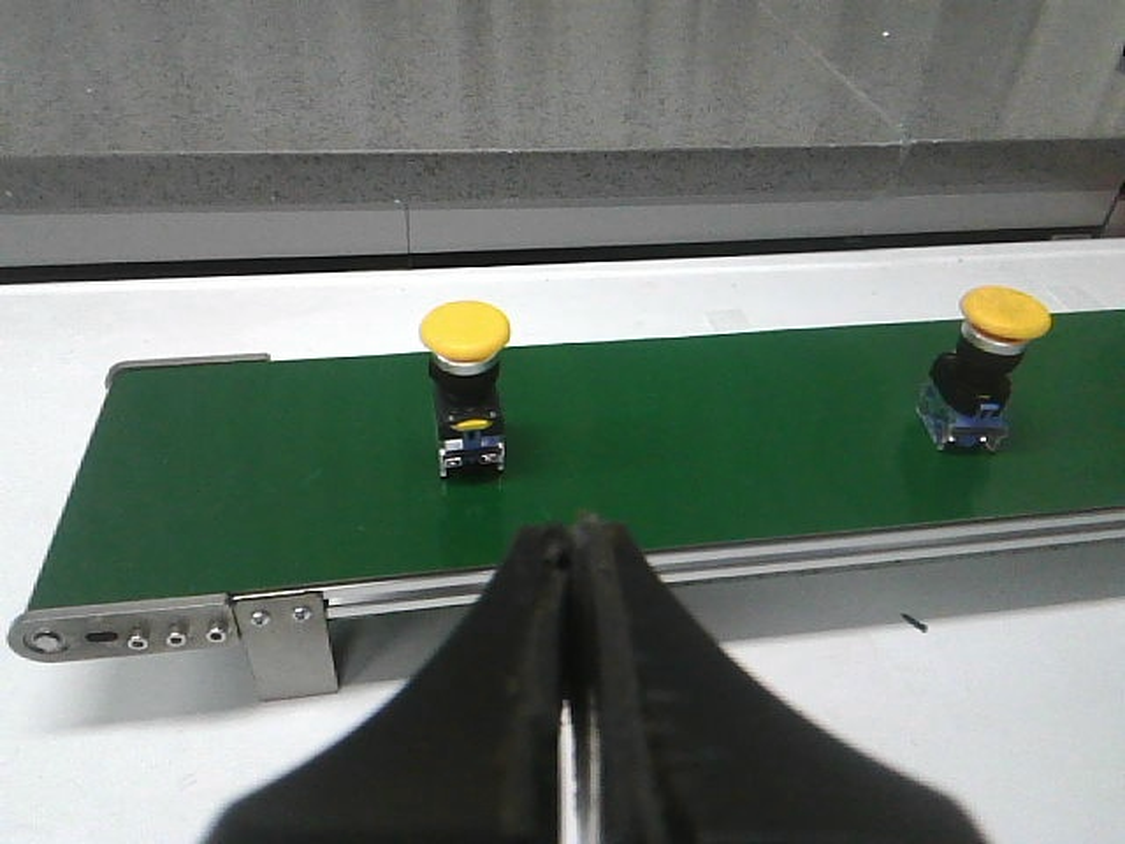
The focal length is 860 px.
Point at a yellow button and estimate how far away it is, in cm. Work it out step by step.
Location: (463, 333)
Opposite edges: (420, 331), (508, 331)
Span in the image = 508 - 420 = 88 px
True span: about 3.6 cm
Depth = focal length * true span / span in the image = 860 * 3.6 / 88 = 35.2 cm
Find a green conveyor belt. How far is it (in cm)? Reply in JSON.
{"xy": [232, 475], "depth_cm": 38.6}
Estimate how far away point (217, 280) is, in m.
0.629
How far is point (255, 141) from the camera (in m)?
0.591
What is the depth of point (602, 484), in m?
0.394
